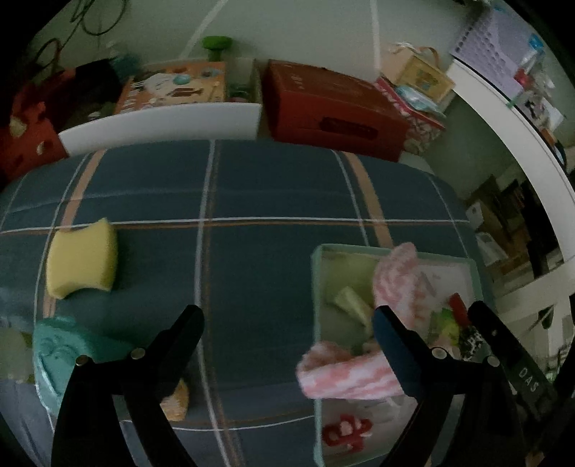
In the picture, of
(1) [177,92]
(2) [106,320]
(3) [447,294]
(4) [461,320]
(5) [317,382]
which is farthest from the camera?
(1) [177,92]

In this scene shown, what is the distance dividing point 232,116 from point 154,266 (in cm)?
25.7

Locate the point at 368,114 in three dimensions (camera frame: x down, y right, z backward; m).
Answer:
(-0.284, 0.175, -0.389)

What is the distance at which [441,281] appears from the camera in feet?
0.865

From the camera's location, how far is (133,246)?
0.196 m

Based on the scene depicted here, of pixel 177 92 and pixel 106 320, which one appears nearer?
pixel 106 320

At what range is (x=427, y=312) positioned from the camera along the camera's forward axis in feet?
0.778

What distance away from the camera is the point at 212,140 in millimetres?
290

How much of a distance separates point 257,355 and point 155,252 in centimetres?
14.5

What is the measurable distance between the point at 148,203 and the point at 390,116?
506mm

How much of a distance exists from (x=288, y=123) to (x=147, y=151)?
0.847 feet

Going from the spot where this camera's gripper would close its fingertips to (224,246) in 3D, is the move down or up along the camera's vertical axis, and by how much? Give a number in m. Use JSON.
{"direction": "up", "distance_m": 0.036}

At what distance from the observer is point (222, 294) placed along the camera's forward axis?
200 mm

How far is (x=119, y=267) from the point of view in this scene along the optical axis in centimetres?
18.2

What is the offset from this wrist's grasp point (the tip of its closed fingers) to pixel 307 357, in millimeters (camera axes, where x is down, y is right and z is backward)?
(54, 17, -30)

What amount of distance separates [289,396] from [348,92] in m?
0.561

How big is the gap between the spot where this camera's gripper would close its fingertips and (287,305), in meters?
0.082

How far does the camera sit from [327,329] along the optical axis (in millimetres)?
203

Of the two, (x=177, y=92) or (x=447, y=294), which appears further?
(x=177, y=92)

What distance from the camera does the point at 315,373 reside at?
5.40 inches

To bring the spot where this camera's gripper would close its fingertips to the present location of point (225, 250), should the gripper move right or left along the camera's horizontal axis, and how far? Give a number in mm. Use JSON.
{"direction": "left", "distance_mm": 62}

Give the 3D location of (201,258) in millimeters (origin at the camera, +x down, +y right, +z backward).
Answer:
(11, -85, -210)

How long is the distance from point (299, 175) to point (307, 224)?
81 millimetres

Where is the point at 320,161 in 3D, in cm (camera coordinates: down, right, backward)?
(-13.1, 5.2, -31.8)

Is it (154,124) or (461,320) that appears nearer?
(461,320)

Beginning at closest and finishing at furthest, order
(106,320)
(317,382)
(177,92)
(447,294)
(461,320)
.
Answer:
(317,382), (106,320), (461,320), (447,294), (177,92)

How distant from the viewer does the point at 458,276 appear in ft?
0.905
